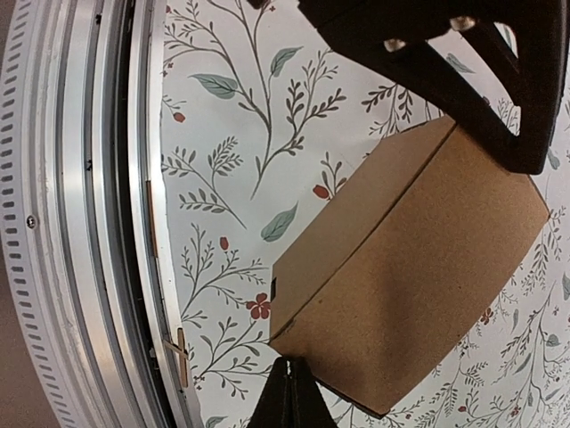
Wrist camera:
> What is the distance between the camera and the spot at pixel column 133, row 375? Answer in cm. Answer in a sentence.
The spot at pixel column 133, row 375 appears at a camera distance of 20.3 centimetres.
> Judging from the image, how far is the spot at pixel column 133, row 375 from the spot at pixel column 256, row 202? Answer in cm. Reply in plain English.
Straight-line distance, the spot at pixel column 133, row 375 to the spot at pixel column 256, row 202: 17.6 centimetres.
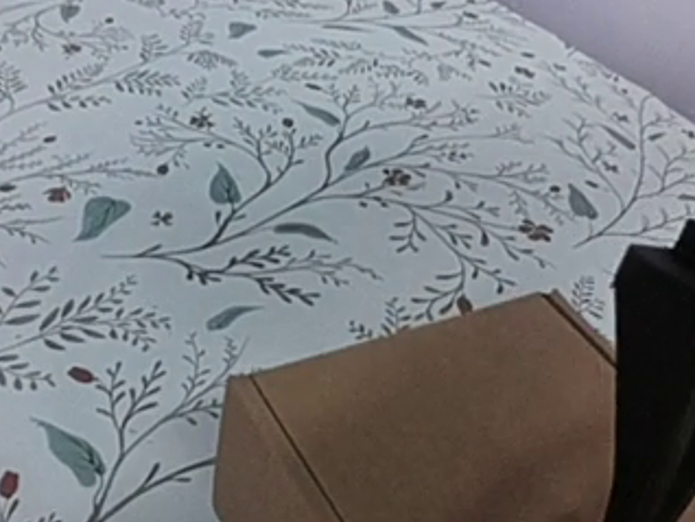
> What is the distance between the camera and the spot at pixel column 81, row 97? Answer in cm. Answer in a sentence.
The spot at pixel column 81, row 97 appears at a camera distance of 37.9 centimetres.
> Judging from the image, how far is the spot at pixel column 171, row 197 from the spot at pixel column 497, row 68? Answer in cm. Reply in plain English.
Straight-line distance, the spot at pixel column 171, row 197 to the spot at pixel column 497, row 68: 29.5 centimetres.
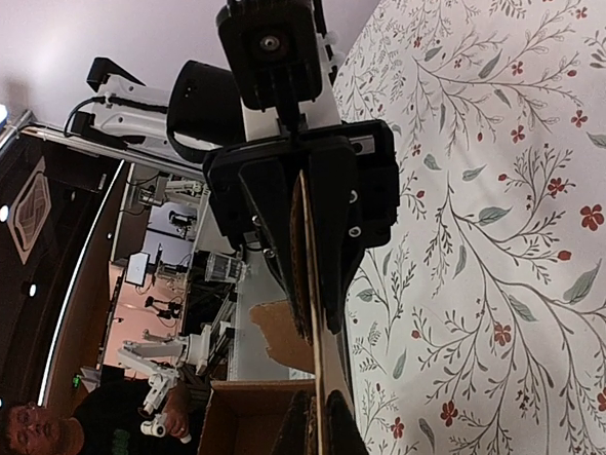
> What is the distance between the camera and the spot at pixel column 16, row 237? Answer in cm. Answer in a sentence.
The spot at pixel column 16, row 237 appears at a camera distance of 286.5 centimetres.
> Judging from the image, how far is the spot at pixel column 556, row 14 from the spot at pixel column 250, row 254? Answer in cm. Reply in plain English.
Straight-line distance, the spot at pixel column 556, row 14 to the spot at pixel column 250, row 254: 86.3 centimetres.
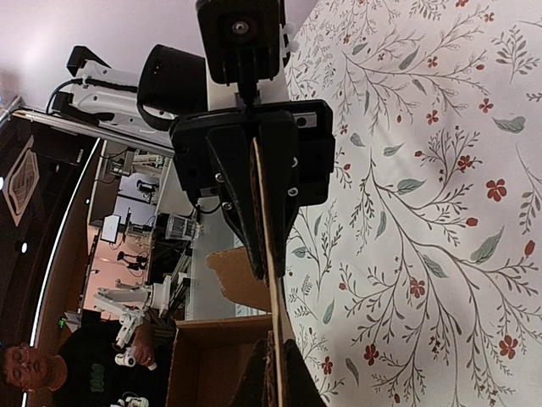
> What is the distance between the camera and the spot at pixel column 408, row 55? Answer in cm. Answer in a sentence.
The spot at pixel column 408, row 55 appears at a camera distance of 26.0 centimetres.
> Judging from the image, how far is the spot at pixel column 409, row 158 from the spot at pixel column 431, row 76? Answer in cm. Reply in plain English.
Straight-line distance, the spot at pixel column 409, row 158 to the spot at pixel column 431, row 76: 8.5 centimetres.
